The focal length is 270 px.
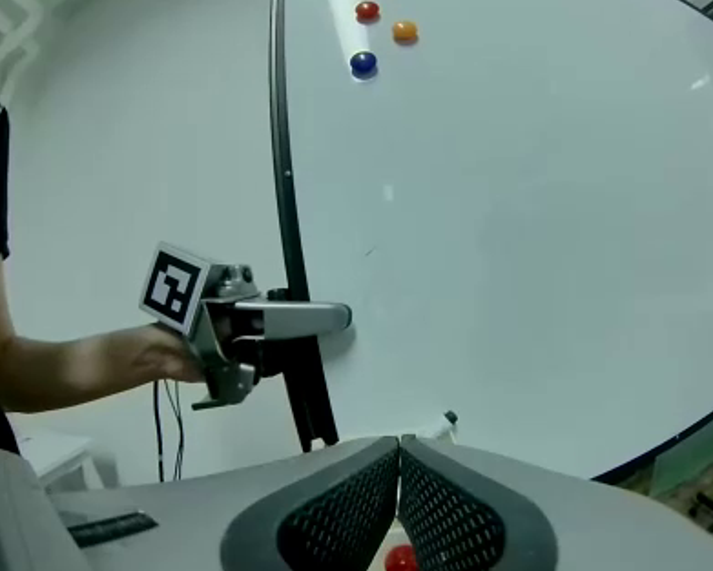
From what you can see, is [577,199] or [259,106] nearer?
[577,199]

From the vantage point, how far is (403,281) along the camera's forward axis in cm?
27.1

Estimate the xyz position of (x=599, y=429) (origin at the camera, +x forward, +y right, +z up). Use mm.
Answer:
(233, 291, -178)

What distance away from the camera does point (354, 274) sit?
27.8 cm

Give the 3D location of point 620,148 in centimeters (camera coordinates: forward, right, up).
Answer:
(23.0, 32.0, 17.9)

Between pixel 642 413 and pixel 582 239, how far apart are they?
0.827 ft

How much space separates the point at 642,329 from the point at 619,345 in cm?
4.4

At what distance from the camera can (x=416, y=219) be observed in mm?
270

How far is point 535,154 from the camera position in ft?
0.822

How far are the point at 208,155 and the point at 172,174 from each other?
0.137 metres

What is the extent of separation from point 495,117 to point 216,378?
0.401 metres

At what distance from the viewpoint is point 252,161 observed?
0.792 m

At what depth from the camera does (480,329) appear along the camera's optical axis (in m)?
0.259

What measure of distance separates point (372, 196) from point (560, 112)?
25.2 centimetres

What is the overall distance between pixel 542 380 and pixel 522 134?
0.911ft

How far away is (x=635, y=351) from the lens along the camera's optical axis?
0.745 feet

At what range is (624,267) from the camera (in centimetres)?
23.2

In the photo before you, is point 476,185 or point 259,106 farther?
point 259,106

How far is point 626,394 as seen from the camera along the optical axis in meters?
0.228

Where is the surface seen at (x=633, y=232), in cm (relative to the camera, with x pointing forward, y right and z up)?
(22.9, 32.6, 6.8)
